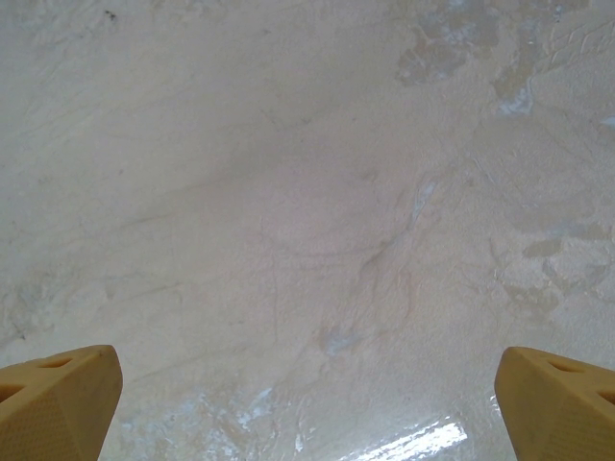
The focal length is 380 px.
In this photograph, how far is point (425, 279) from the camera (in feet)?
0.67

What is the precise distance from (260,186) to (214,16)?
0.11 metres

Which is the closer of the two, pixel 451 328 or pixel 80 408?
pixel 80 408

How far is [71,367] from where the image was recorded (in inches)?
3.07

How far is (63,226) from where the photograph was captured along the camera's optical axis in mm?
246

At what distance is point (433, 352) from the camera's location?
0.661ft

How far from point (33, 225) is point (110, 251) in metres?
0.06

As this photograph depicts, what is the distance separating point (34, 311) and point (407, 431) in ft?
0.80

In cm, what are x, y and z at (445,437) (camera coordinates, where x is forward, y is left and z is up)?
(19.8, -7.4, -11.0)

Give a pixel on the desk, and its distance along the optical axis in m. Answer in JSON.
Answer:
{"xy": [289, 192], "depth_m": 0.221}

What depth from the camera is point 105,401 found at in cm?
8.8

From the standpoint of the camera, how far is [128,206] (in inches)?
9.40

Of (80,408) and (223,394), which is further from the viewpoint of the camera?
(223,394)

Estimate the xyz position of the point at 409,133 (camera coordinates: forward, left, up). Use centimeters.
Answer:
(21.1, -5.8, 5.3)

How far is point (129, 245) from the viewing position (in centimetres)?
23.7

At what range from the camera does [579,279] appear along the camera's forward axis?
0.626ft

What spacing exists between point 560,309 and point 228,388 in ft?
0.61

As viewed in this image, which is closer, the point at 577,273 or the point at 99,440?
the point at 99,440
